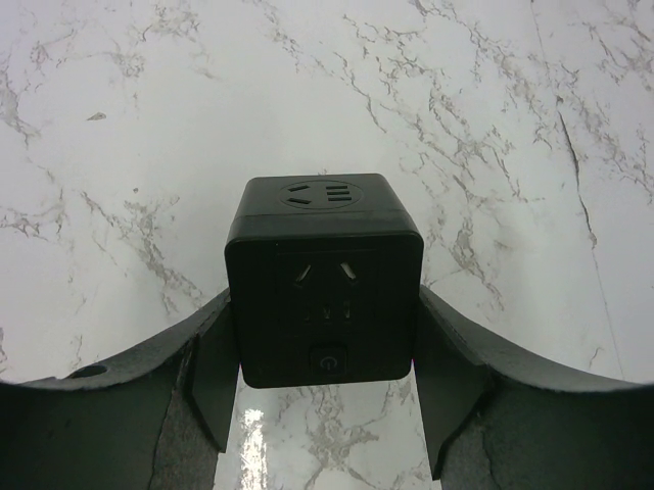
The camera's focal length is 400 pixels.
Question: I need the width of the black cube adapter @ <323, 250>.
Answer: 5.7 cm

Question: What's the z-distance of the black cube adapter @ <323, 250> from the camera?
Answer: 11.6 cm

